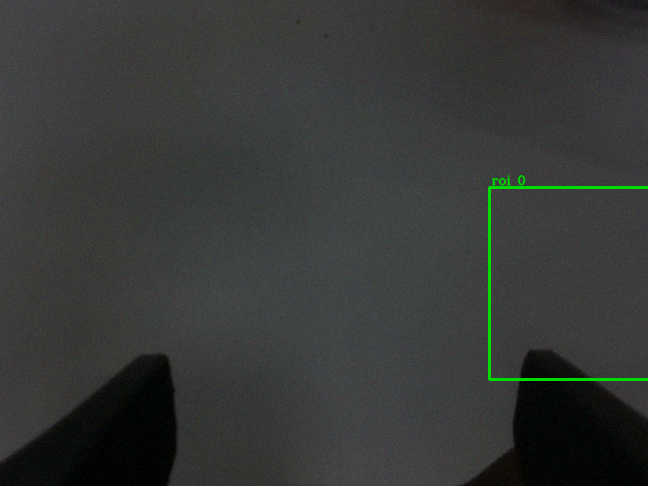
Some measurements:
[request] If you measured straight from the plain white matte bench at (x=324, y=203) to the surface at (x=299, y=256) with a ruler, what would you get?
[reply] 3.8cm
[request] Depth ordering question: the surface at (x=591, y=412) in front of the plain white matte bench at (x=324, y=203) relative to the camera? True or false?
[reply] True
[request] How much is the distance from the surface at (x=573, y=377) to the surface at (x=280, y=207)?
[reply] 27.1cm
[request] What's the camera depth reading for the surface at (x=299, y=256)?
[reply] 35.2cm
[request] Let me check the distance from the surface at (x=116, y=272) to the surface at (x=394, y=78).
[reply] 21.1cm
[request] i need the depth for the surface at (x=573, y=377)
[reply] 10.8cm
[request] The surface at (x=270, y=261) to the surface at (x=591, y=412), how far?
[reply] 26.7cm
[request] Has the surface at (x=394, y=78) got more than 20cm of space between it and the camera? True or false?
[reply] True
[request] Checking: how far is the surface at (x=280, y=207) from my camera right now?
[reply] 36.6cm
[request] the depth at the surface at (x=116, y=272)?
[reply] 35.0cm
